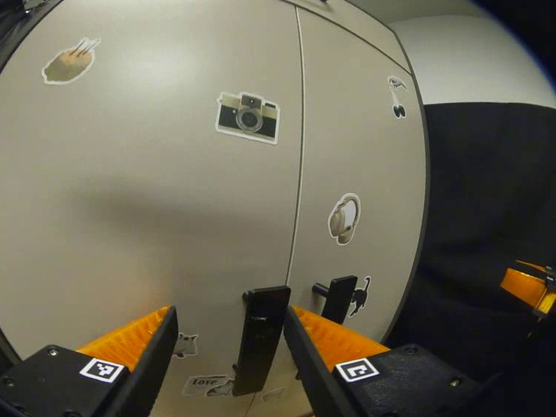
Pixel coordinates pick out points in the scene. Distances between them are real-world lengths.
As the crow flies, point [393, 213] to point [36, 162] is 33 centimetres.
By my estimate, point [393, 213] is 26 centimetres from the camera.
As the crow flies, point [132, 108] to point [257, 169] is 9 centimetres.
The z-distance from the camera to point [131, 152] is 11 centimetres.
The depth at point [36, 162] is 8 centimetres.
